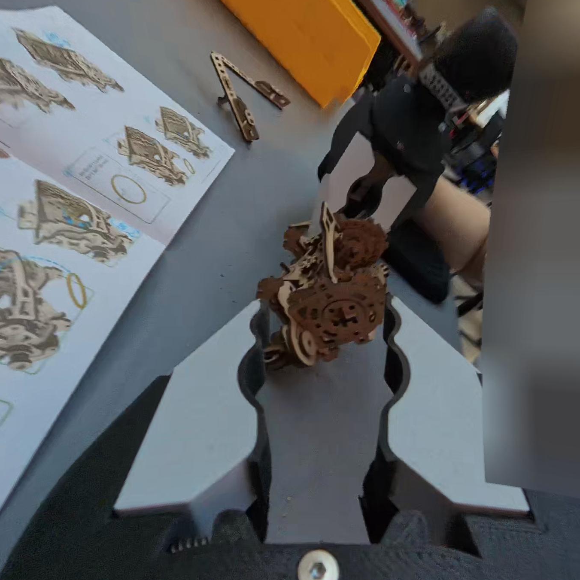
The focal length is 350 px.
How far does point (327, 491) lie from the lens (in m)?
0.18

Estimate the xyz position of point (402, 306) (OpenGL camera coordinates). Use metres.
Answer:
(0.041, -0.007, -0.120)

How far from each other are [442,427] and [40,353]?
14.4 cm

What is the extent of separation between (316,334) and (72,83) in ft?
0.70

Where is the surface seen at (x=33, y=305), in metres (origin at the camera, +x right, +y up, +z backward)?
(-0.097, -0.008, -0.147)

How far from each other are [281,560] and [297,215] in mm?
305

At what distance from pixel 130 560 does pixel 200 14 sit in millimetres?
543

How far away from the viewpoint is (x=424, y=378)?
0.278 ft

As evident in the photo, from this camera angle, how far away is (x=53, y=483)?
12.4cm

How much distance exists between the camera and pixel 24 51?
0.776ft

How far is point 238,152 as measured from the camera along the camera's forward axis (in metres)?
0.33

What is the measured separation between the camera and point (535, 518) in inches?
2.01

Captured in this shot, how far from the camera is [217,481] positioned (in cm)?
6.4

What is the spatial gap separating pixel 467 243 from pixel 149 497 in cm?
49.4

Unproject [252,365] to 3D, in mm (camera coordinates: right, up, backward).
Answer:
(-11, -24, -105)

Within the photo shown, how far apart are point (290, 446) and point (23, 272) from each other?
5.59 inches

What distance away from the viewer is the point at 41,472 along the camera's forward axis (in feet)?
0.41

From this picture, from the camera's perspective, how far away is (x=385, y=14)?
1.59 meters
